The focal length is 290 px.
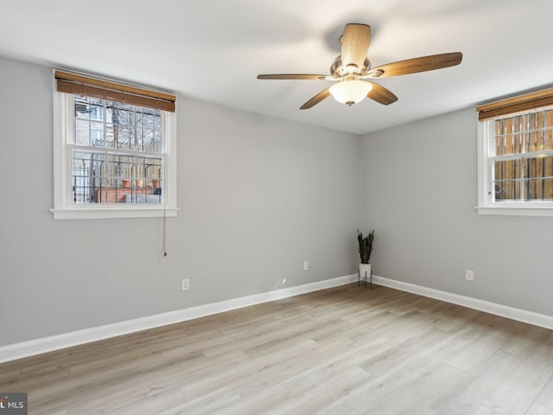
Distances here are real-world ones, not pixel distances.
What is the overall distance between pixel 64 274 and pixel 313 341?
88.0 inches

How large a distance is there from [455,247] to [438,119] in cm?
162

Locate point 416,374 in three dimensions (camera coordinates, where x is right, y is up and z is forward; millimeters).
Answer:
(1003, -1201, 2075)

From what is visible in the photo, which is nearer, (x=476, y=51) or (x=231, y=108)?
(x=476, y=51)

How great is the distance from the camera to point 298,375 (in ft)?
6.73

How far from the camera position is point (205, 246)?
10.4 ft

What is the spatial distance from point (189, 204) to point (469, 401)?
2.77 meters

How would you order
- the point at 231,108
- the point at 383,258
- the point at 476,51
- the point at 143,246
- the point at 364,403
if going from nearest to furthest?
the point at 364,403 < the point at 476,51 < the point at 143,246 < the point at 231,108 < the point at 383,258

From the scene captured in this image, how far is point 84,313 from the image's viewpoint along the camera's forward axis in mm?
2486

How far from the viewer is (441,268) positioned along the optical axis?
12.1ft

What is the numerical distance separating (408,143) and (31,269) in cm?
442

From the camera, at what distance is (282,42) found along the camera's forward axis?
202 cm

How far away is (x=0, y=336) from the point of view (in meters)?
2.17

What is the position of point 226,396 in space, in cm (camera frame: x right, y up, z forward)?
(-32, -121, 183)

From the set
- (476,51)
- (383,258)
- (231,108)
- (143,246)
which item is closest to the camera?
(476,51)

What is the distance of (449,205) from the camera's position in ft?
11.8

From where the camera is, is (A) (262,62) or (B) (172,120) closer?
(A) (262,62)

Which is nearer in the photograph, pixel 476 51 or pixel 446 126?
pixel 476 51

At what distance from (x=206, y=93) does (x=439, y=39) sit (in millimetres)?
2072

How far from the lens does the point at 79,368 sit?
210 centimetres

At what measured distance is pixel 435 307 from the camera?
3401mm

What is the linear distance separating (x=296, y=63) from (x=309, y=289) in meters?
2.89

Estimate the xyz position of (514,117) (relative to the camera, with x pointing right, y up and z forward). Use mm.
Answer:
(2588, 984, 3165)
